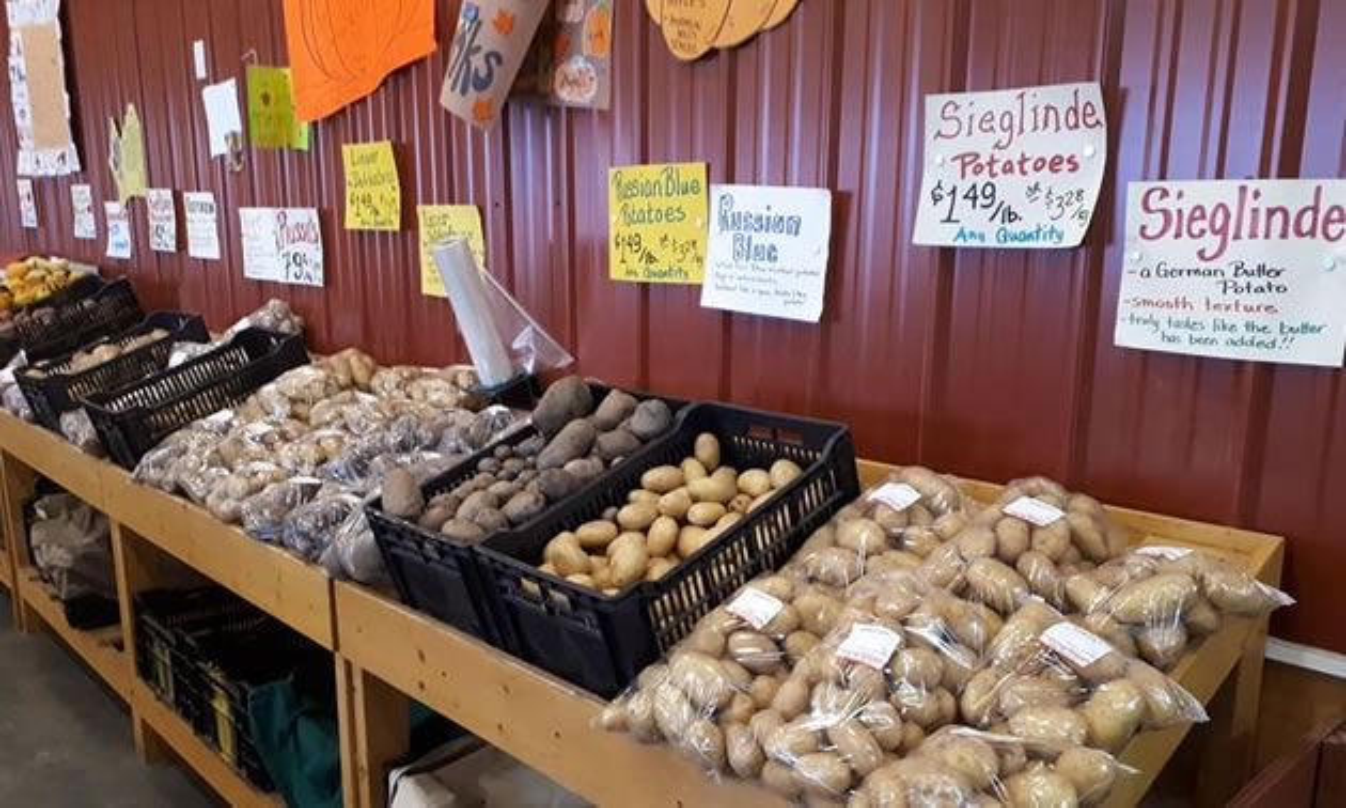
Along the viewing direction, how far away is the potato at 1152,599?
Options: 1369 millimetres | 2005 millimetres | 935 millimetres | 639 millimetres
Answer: 1369 millimetres
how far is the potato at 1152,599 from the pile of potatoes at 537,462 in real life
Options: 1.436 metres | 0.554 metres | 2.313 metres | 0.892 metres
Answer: 0.892 metres
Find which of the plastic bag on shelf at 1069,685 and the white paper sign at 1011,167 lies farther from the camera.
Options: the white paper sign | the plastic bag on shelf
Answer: the white paper sign
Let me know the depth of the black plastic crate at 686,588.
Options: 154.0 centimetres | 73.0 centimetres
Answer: 154.0 centimetres
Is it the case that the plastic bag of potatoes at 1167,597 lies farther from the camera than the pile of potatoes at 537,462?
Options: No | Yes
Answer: No
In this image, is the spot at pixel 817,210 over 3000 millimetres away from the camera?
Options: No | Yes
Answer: No
